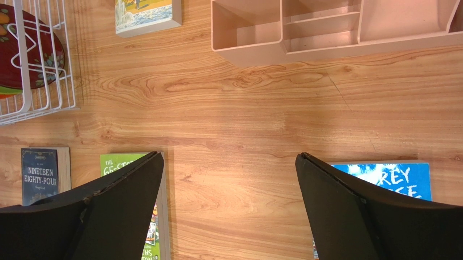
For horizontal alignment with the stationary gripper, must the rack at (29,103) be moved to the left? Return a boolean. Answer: False
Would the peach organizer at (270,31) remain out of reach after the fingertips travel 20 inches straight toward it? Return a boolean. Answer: False
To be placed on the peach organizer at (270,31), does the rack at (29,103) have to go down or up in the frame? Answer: Up
